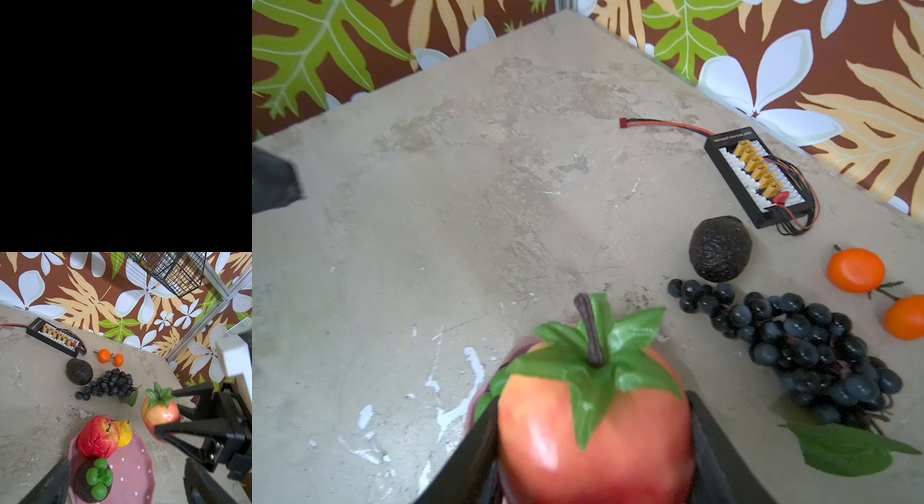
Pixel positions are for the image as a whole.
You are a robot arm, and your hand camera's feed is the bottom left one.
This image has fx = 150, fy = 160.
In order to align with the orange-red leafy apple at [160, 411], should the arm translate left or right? right
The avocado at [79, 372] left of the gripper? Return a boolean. true
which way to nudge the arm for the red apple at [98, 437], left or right left
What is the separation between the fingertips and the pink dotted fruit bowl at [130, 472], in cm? approx. 26.2 centimetres
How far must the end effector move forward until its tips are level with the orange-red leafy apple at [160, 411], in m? approx. 0.090 metres
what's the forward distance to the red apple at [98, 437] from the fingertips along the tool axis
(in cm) approx. 12.6 centimetres
